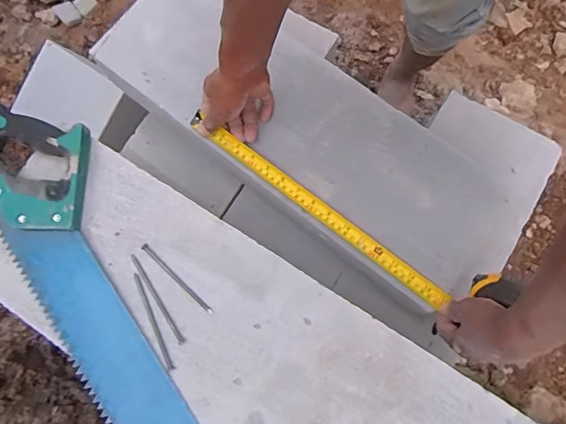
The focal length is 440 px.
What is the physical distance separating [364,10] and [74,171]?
0.88m

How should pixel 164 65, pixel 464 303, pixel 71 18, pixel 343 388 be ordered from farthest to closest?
pixel 71 18
pixel 164 65
pixel 464 303
pixel 343 388

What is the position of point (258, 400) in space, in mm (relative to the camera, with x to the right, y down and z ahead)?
(-25, 188, 435)

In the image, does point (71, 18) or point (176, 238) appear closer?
point (176, 238)

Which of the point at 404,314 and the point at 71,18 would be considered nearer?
the point at 404,314

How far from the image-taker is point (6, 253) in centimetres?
47.2

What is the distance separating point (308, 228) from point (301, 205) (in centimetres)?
11.3

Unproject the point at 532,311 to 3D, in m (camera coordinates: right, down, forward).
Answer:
(0.211, 0.084, 0.369)

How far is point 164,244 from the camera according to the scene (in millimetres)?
470

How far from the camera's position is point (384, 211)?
22.67 inches

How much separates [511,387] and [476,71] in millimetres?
728

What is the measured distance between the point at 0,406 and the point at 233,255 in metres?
0.48

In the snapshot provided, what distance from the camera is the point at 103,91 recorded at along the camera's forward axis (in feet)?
3.39

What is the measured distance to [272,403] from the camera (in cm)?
43.4

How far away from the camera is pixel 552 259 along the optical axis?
1.141ft

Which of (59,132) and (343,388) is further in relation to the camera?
(59,132)

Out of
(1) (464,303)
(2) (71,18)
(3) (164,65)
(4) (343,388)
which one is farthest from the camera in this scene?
(2) (71,18)

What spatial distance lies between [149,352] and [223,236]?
0.462 ft

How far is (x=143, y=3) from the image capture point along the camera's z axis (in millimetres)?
646

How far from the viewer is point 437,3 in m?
0.59

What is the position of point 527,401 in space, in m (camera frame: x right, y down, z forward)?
(0.452, 0.350, 0.804)

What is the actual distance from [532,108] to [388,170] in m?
0.67

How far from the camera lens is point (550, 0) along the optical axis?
1.12m
